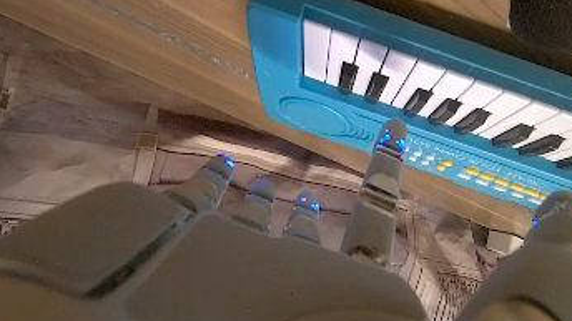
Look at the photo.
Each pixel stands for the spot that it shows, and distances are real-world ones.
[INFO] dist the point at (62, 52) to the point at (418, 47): 567 millimeters.
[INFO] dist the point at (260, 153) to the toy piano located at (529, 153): 510 millimeters.
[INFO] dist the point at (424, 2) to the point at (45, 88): 557 millimeters.
